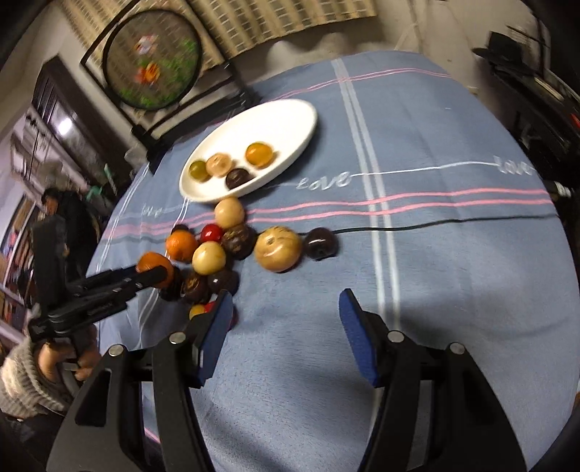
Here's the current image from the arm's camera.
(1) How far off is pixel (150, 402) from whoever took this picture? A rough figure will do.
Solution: Somewhere near 18 cm.
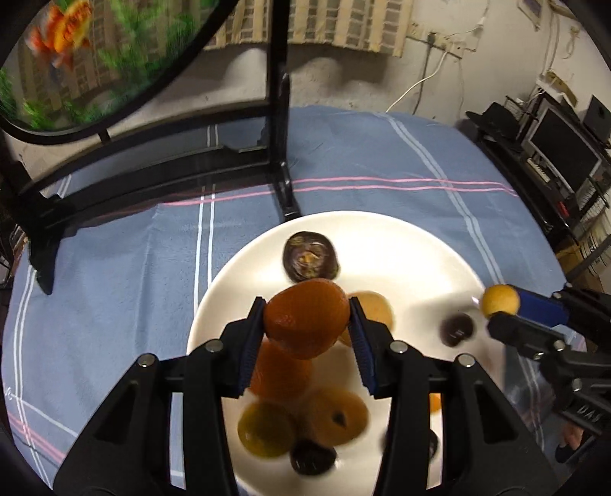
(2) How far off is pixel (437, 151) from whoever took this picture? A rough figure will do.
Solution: Somewhere near 32 cm.
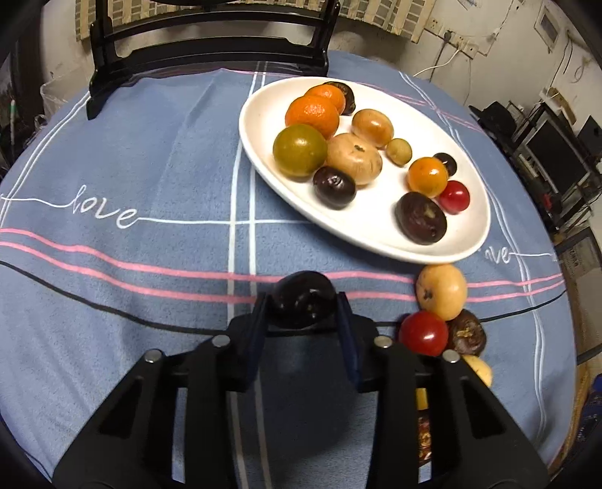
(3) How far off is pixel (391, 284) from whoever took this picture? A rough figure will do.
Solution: Somewhere near 15 cm.
